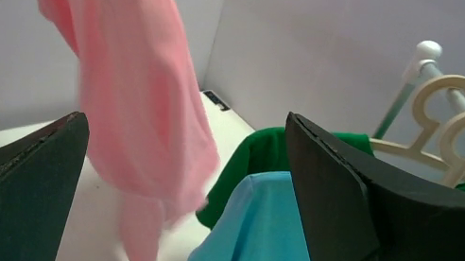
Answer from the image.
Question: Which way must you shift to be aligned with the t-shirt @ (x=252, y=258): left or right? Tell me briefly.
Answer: Right.

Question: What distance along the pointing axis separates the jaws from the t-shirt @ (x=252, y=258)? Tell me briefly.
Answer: 0.044m or so.

